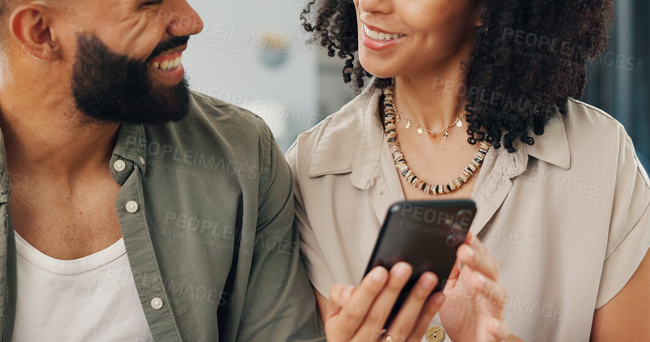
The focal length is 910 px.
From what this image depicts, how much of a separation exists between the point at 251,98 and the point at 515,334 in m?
4.58

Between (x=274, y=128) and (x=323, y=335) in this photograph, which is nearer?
(x=323, y=335)

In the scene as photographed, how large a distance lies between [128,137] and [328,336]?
488mm

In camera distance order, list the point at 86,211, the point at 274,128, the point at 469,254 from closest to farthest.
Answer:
the point at 469,254 → the point at 86,211 → the point at 274,128

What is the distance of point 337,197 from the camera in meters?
1.51

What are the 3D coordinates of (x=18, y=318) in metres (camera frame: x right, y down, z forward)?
(-0.45, 0.21, 1.31)

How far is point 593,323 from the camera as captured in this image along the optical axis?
57.0 inches

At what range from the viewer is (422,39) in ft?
4.63

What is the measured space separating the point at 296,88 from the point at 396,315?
480 cm

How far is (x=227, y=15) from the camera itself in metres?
5.82

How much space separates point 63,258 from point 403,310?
53 cm

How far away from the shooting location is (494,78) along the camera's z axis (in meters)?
1.48

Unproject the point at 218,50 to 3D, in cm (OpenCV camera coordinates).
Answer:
(-70, -78, 587)

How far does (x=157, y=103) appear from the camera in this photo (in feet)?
4.32

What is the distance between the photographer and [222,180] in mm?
1438

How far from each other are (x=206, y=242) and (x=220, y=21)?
15.0ft

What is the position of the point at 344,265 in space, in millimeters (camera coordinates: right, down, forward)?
(30, 151, 1466)

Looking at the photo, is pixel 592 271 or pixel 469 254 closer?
pixel 469 254

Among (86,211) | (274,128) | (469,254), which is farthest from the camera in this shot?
(274,128)

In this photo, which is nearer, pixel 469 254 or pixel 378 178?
pixel 469 254

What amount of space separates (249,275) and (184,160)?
0.21 m

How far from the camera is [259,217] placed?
146cm

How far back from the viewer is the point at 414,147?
5.10ft
